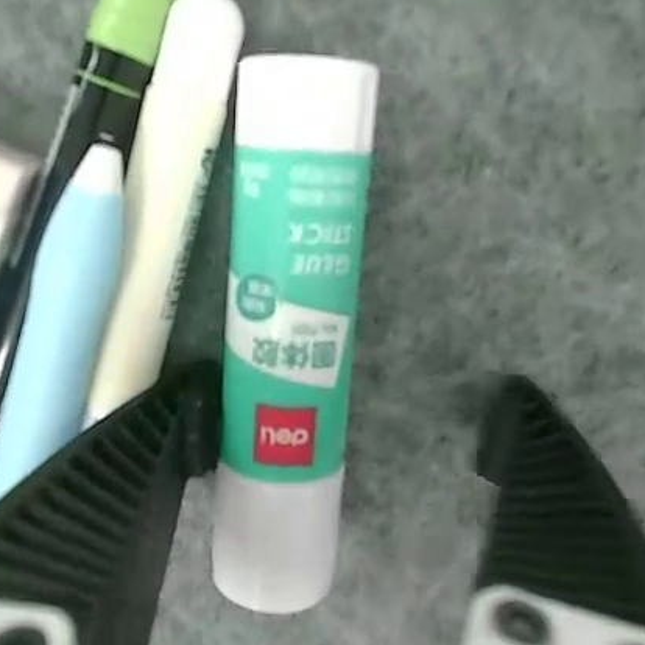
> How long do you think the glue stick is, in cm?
About 8.8 cm.
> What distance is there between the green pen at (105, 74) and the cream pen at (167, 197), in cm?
About 2.1 cm.
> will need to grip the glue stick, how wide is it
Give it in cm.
About 2.0 cm.
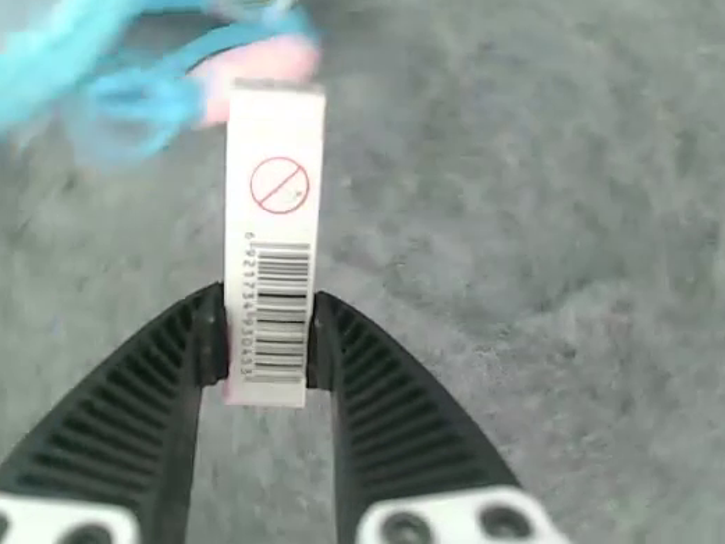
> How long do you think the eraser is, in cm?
About 6.5 cm.
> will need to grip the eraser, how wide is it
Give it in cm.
About 1.8 cm.
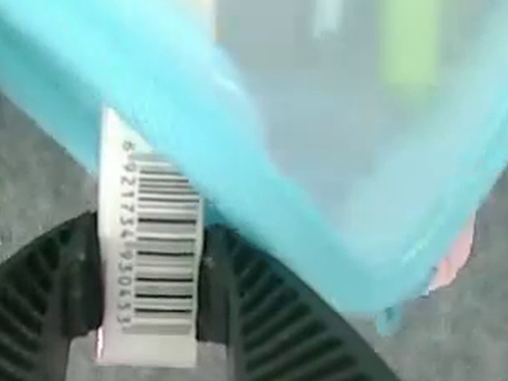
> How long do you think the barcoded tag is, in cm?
About 3.6 cm.
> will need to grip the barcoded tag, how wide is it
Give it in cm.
About 1.7 cm.
